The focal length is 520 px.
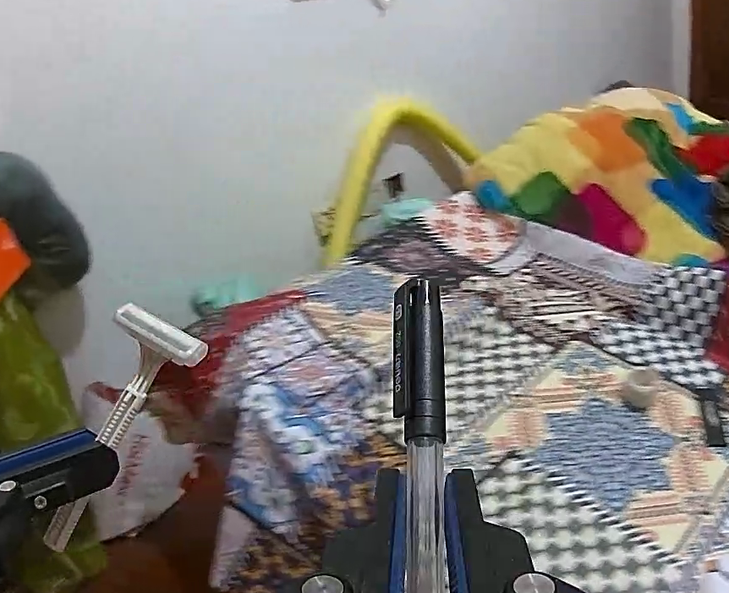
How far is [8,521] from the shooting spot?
0.411ft

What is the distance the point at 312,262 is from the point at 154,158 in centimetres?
55.6

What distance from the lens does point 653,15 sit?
6.835 feet

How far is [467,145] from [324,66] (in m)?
0.54

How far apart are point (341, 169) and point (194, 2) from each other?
0.62 metres

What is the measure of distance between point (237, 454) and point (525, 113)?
5.595 feet

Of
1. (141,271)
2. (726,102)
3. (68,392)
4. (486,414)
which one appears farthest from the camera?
(726,102)

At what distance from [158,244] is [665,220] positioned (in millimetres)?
1082

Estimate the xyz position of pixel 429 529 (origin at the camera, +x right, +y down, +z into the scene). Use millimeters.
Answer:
(14, 54, 112)

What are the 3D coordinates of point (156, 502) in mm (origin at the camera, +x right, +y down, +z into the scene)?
(-462, 431, 1004)

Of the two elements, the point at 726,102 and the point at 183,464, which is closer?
the point at 183,464

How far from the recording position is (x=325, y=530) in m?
0.45

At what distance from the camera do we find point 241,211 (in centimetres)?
130.6

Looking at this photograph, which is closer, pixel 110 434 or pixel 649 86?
pixel 110 434

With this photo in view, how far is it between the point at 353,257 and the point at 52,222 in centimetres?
58.0

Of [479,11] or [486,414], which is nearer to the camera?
[486,414]

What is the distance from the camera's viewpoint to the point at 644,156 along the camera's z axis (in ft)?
2.55

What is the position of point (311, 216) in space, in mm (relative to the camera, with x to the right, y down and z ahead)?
(-147, -223, 1432)

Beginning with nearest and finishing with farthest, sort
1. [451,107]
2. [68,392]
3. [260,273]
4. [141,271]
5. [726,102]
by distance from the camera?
[68,392]
[141,271]
[260,273]
[451,107]
[726,102]

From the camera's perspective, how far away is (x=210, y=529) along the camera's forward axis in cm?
97.3

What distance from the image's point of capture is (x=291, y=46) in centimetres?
121.0

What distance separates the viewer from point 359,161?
54.54 inches

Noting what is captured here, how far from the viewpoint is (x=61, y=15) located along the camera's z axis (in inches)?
33.79
